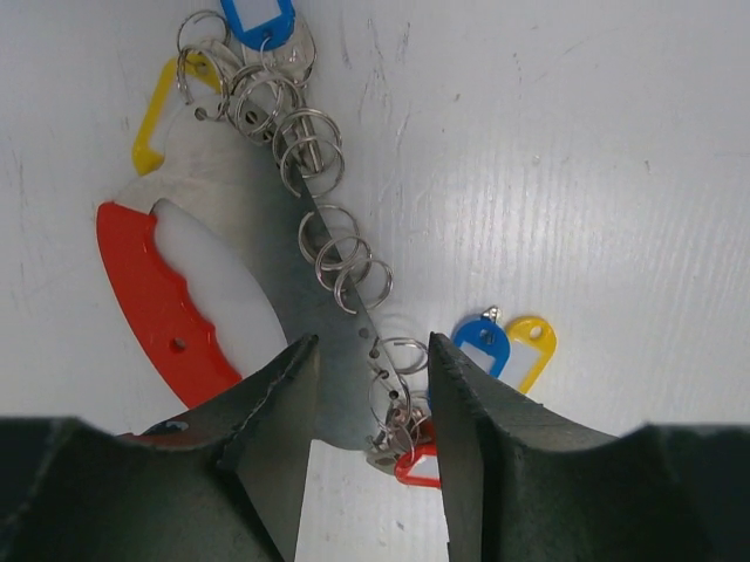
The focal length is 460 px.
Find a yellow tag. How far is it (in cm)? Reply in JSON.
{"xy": [147, 158], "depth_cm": 16.5}
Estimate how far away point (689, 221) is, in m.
0.17
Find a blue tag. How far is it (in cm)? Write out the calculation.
Location: (256, 20)
Edges: (230, 25), (293, 25)
Apparent span = 293 − 230 = 63 px
Real span ≈ 2.1 cm
Distance from the camera = focal length × real span ÷ apparent span = 460 × 2.1 ÷ 63 = 15.3 cm
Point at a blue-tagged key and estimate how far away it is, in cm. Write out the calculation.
Location: (481, 338)
Edges: (472, 321), (507, 357)
Apparent span = √((507 − 472)² + (357 − 321)²) = 50 px
Real span ≈ 2.0 cm
Distance from the camera = focal length × real span ÷ apparent span = 460 × 2.0 ÷ 50 = 18.4 cm
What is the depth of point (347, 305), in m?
0.18
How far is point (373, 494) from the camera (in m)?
0.21
